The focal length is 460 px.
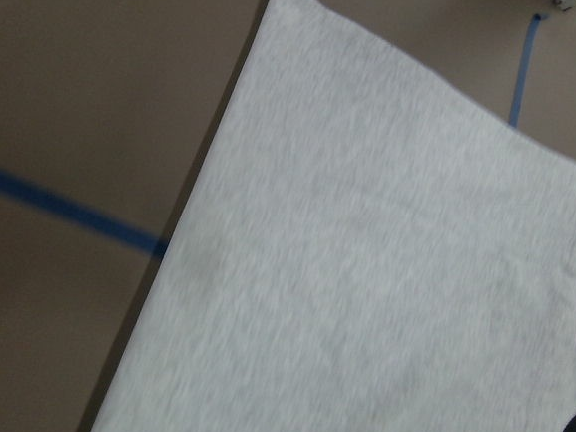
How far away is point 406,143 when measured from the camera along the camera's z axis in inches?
12.53

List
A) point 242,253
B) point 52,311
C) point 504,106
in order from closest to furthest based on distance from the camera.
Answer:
point 52,311 → point 242,253 → point 504,106

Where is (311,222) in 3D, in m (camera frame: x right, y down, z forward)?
(0.014, 0.004, 0.272)

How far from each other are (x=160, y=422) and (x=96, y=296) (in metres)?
0.066

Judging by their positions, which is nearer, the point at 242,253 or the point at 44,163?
the point at 44,163

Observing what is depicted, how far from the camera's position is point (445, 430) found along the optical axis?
0.295 m

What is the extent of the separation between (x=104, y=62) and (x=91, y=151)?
47mm

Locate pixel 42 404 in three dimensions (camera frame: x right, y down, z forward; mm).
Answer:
(-104, 80, 196)

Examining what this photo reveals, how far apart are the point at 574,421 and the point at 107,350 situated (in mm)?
349

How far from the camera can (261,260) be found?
0.830ft

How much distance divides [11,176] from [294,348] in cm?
16.3

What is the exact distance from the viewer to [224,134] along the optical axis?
25.4 centimetres

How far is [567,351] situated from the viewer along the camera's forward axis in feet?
1.195

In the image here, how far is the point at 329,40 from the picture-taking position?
0.300 metres

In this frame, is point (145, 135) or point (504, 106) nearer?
point (145, 135)

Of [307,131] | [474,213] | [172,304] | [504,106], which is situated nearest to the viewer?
[172,304]

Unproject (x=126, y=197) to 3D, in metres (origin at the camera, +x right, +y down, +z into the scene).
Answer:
(-0.079, -0.009, 0.227)

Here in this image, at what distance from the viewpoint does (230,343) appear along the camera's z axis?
0.779 ft

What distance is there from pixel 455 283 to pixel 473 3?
0.234 meters

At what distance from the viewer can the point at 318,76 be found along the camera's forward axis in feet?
0.961

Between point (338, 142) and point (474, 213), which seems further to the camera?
point (474, 213)

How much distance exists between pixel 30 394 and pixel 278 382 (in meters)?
0.117

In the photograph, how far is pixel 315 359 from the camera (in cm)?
26.0
